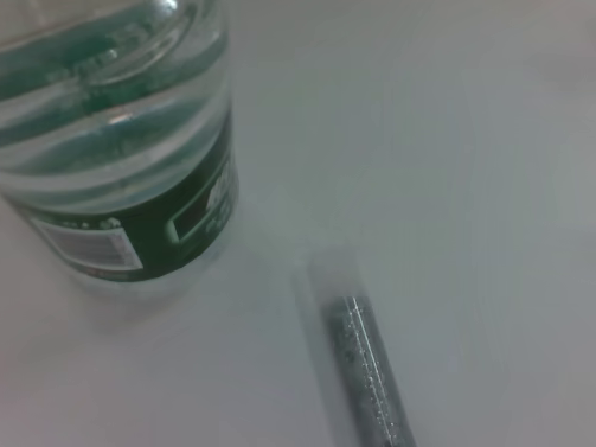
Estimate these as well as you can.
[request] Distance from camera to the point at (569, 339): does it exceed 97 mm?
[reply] Yep
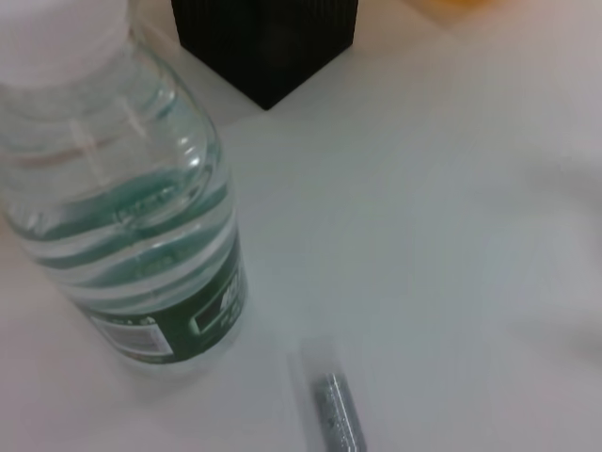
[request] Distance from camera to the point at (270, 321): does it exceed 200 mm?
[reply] Yep
